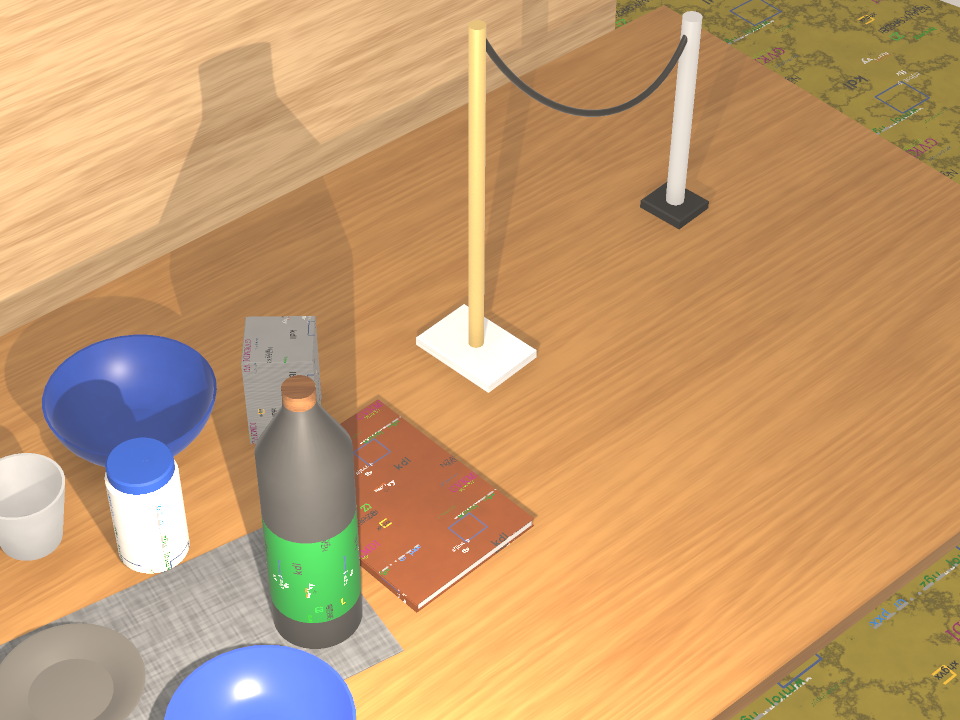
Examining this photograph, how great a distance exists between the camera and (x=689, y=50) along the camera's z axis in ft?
7.065

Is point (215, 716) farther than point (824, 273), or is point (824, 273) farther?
point (824, 273)

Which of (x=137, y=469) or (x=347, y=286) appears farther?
(x=347, y=286)

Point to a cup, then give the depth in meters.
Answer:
(30, 495), 1.946 meters

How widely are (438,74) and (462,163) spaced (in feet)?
0.772

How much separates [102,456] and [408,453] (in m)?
0.317

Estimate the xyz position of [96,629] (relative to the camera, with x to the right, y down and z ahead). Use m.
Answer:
(-0.369, 0.259, 1.831)

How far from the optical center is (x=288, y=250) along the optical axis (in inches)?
89.27

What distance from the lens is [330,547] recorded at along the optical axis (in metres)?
1.743

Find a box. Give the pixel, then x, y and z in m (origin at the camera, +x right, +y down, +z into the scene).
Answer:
(275, 362), at (-0.210, 0.003, 1.955)

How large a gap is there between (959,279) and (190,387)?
901 mm

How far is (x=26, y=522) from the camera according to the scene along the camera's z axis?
1.863 m

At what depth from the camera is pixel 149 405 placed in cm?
207.1

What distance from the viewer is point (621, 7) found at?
3.926 m

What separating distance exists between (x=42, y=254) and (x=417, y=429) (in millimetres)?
552

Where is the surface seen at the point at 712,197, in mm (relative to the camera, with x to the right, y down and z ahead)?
(286, -200, 2344)

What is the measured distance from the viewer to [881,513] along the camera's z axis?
1.969 m

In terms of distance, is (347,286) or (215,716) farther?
(347,286)

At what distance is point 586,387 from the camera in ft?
6.895
